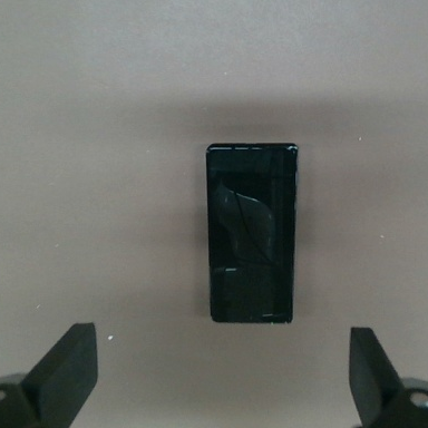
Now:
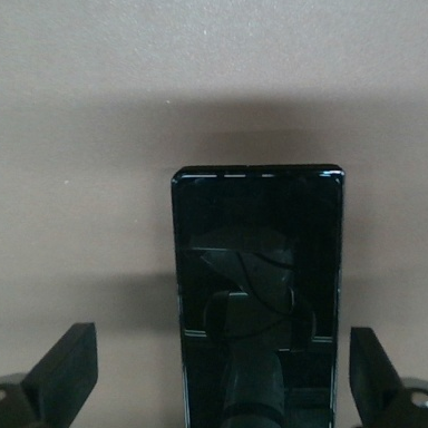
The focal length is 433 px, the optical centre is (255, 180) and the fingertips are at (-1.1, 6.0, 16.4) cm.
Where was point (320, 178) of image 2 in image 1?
[286, 151]
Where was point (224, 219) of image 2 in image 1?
[234, 172]
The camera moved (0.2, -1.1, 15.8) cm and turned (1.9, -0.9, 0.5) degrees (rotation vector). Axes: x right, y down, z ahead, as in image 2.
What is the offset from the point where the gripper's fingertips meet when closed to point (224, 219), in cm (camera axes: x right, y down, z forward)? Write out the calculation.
Match in image 1: (234, 172)
Lens distortion: small
With the camera's turn undone = (234, 172) rotated by (-1.9, 0.9, -0.5) degrees = (241, 187)
Shift in y = 187 - 219 = -32 px
Pixels from centre = 187 - 180 = 7 px
Depth = (focal length · move down - pixels from centre · move ahead) / shift = (433 · (-1.1) - 7 · 15.8) / (-32) = (-476.3 - 110.6) / (-32) = -586.9 / (-32) = 18.3 cm
Right of the camera = (x - centre x) · depth / focal length = (224 - 255) · 18.3 / 433 = -1.3 cm
Down from the camera = (y - centre y) · depth / focal length = (219 - 180) · 18.3 / 433 = 1.6 cm
From the fingertips = (right, down, depth) - fingertips = (-1.3, 1.6, 18.3) - (-1.1, 6.0, 16.4) = (-0.2, -4.4, 1.9) cm
Would closing now pinch that exact spot? no
